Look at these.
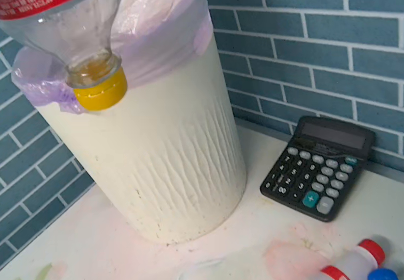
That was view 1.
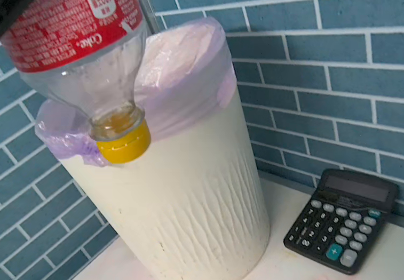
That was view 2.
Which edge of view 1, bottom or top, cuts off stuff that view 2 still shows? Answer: top
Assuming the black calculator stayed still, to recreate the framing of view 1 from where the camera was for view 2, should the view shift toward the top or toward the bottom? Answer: toward the bottom
